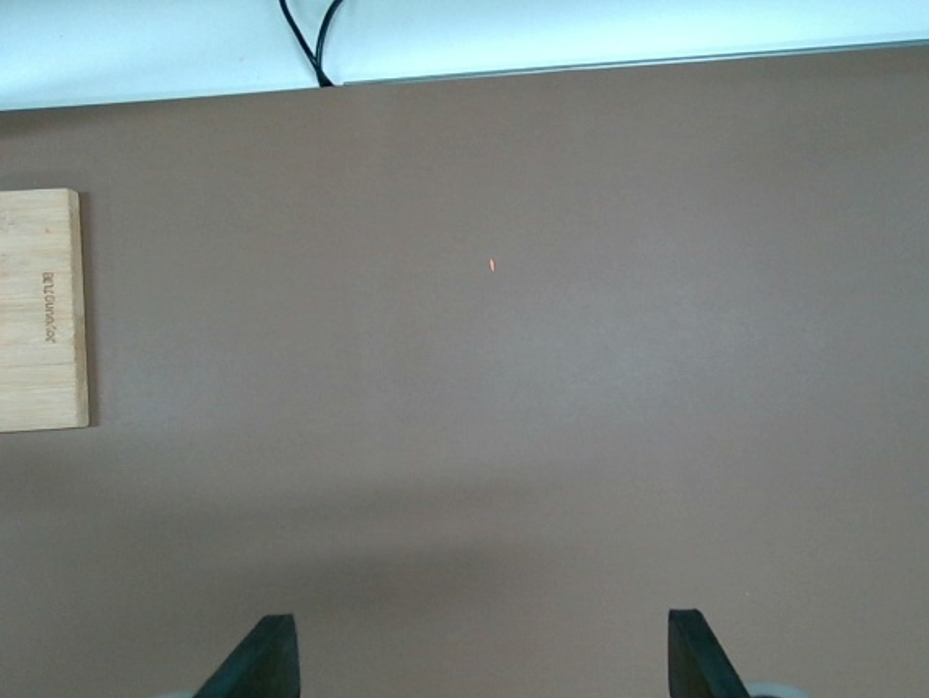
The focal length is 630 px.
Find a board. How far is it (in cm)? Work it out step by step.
Location: (43, 312)
Endpoints: (44, 189), (44, 428)
Span in pixels = 428 − 189 = 239 px
Physical span ≈ 23.9 cm
Distance = focal length × physical span ÷ span in pixels = 630 × 23.9 ÷ 239 = 63.0 cm
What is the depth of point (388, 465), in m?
0.629
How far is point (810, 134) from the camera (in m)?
0.636
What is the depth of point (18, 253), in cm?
62.1
